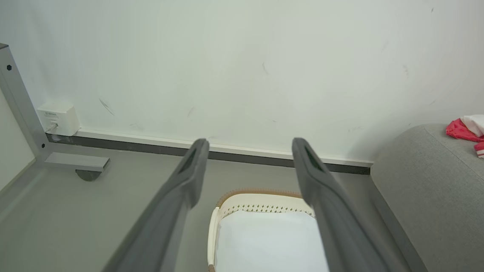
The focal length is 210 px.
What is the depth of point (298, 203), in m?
0.529
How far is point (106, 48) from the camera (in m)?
0.551
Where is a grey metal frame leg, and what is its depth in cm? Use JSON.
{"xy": [15, 94], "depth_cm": 44.9}
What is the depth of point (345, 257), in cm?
5.6
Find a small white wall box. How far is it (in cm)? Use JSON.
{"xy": [58, 118], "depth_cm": 61.2}
